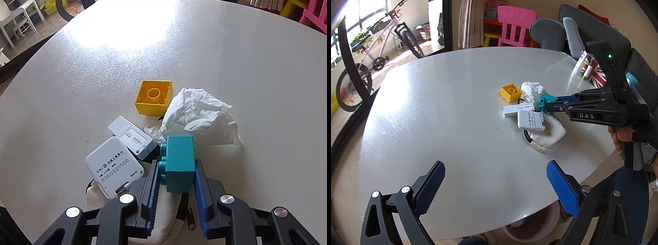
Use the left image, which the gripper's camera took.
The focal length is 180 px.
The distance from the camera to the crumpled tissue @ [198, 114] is 14.4 centimeters.
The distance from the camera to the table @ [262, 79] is 20.0 centimeters.
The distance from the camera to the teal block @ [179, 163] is 11.2 centimeters.
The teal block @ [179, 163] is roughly 2.3 centimeters across.
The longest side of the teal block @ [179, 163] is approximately 4.2 centimeters.
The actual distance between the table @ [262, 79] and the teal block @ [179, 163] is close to 15.9 centimeters.
